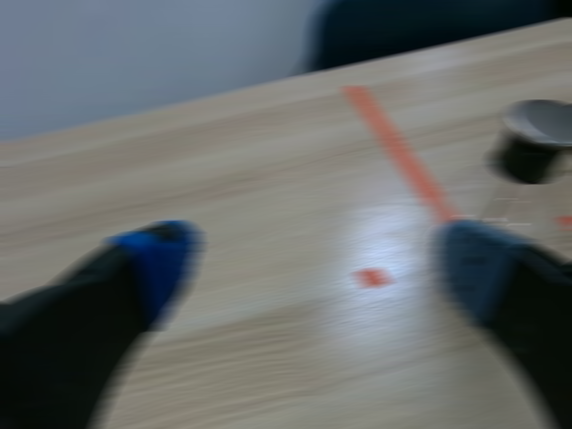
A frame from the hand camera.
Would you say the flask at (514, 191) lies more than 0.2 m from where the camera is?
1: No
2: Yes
2: Yes
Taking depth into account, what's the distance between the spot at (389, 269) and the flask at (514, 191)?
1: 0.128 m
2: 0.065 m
1: 0.128 m
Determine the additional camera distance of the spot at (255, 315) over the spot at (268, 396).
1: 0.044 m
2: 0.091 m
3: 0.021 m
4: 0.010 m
1: 0.044 m
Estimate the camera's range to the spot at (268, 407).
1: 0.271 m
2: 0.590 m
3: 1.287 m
1: 0.271 m
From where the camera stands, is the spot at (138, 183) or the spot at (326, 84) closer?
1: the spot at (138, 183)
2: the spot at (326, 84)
1: the spot at (138, 183)
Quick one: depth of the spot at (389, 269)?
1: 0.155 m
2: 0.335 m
2: 0.335 m
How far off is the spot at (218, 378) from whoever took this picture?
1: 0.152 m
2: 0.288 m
2: 0.288 m
